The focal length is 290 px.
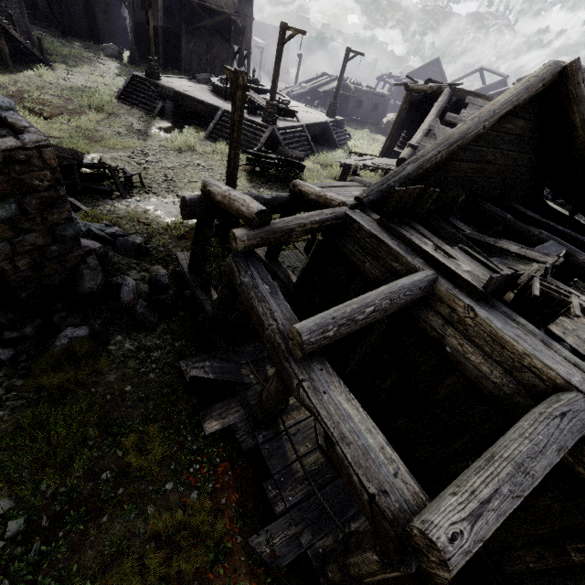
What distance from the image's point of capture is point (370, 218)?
18.6 feet

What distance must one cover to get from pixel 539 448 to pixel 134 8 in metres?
45.3

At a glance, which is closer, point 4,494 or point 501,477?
point 501,477

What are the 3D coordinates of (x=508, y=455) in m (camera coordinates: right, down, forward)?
(2.00, 1.51, 2.71)

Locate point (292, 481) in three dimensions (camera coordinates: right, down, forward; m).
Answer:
(0.01, 3.06, 4.74)

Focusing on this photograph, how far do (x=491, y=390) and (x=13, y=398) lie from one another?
7185 mm

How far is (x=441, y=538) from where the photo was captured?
7.46ft

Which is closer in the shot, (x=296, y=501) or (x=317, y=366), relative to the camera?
(x=317, y=366)

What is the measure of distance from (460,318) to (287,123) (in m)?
19.5

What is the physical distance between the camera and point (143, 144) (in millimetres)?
15164

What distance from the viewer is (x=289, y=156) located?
16.2 meters

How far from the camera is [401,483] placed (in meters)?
2.85

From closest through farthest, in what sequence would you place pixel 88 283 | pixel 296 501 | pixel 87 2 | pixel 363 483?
pixel 363 483
pixel 296 501
pixel 88 283
pixel 87 2

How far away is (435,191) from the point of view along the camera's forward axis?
17.8ft

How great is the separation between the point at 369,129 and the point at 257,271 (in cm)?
3659

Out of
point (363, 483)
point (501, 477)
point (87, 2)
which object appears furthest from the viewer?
point (87, 2)

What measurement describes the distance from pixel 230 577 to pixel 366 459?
255cm

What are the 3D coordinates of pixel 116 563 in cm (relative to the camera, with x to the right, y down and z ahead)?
(-207, 318, 344)

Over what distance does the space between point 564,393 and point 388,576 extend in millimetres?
2731

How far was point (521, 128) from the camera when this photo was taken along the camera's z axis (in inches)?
286

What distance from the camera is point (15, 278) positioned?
204 inches

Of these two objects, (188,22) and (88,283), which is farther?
(188,22)

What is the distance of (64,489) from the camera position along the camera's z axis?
388cm
